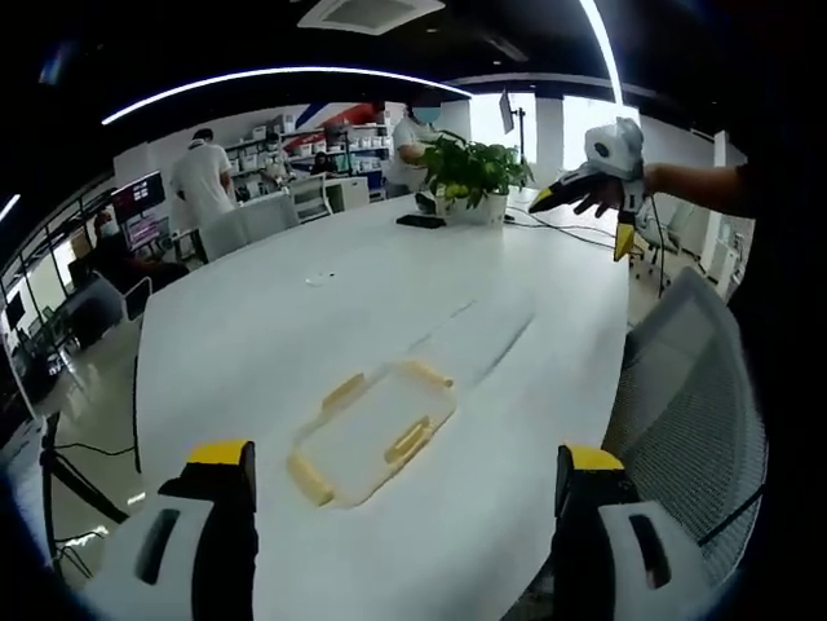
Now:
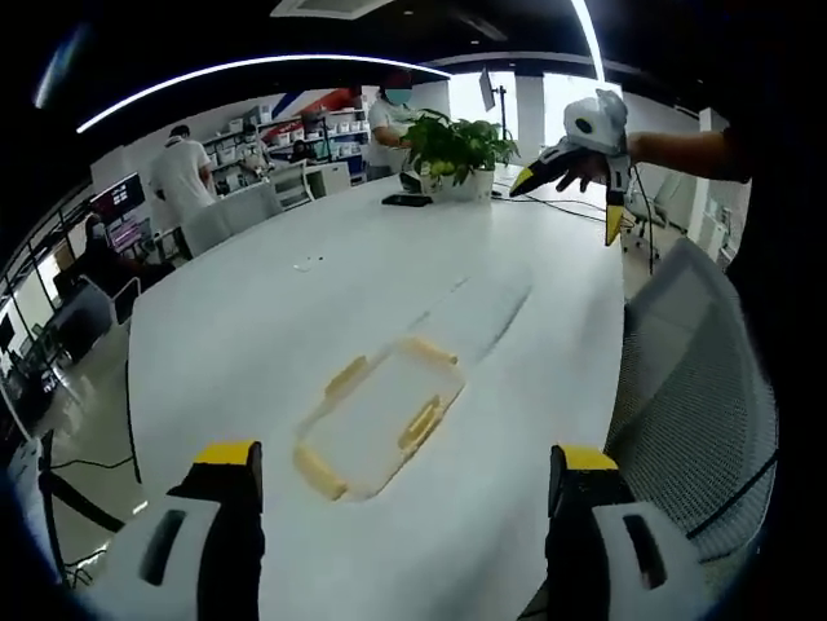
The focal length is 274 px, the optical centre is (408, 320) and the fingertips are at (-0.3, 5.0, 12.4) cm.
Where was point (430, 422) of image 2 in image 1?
[418, 441]
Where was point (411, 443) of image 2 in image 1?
[398, 458]
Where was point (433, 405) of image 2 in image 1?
[422, 425]
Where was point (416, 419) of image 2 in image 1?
[404, 437]
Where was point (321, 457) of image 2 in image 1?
[313, 465]
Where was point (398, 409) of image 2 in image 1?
[390, 426]
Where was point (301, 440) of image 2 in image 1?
[296, 447]
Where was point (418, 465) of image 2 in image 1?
[404, 479]
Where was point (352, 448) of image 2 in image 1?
[342, 459]
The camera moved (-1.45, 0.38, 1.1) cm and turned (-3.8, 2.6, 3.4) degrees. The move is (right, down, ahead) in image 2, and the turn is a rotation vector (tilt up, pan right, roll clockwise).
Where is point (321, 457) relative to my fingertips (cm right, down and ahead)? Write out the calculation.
Same point in image 1: (313, 465)
Lens distortion: too large to triangulate
Depth ≈ 23.3 cm
Right of the camera ≈ -8.5 cm
Down from the camera ≈ 13.3 cm
From the fingertips = (right, down, depth) - fingertips = (-8.5, 13.3, 23.3) - (-0.3, 5.0, 12.4) = (-8.2, 8.3, 10.9) cm
Between the fingers? no
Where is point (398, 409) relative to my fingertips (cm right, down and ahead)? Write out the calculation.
Same point in image 1: (390, 426)
Lens distortion: small
Corrected for the turn = (390, 426) rotated by (3.8, -2.6, -3.4) degrees = (384, 407)
Shift in x = 384 - 398 = -14 px
Pixels from centre = 384 - 408 = -24 px
Depth = (focal length · move right - pixels from centre · move ahead) / shift = (274 · (-1.45) - (-24) · 1.1) / (-14) = (-397.3 - (-26.4)) / (-14) = -370.9 / (-14) = 26.5 cm
Right of the camera ≈ -1.0 cm
Down from the camera ≈ 8.9 cm
From the fingertips = (right, down, depth) - fingertips = (-1.0, 8.9, 26.5) - (-0.3, 5.0, 12.4) = (-0.7, 3.9, 14.1) cm
Between the fingers? no
